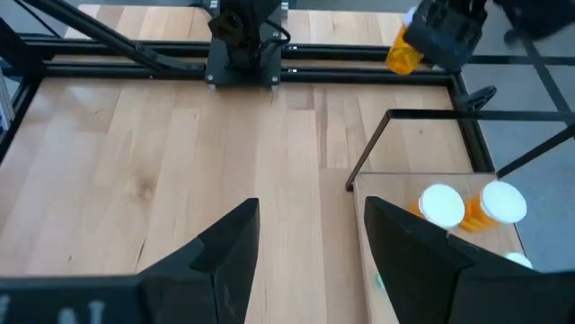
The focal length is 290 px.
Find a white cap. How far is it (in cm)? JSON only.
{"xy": [442, 207], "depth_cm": 30.0}
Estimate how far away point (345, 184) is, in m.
0.428
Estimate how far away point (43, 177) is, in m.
0.418
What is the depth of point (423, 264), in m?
0.070
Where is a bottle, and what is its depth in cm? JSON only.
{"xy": [404, 57], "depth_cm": 34.6}
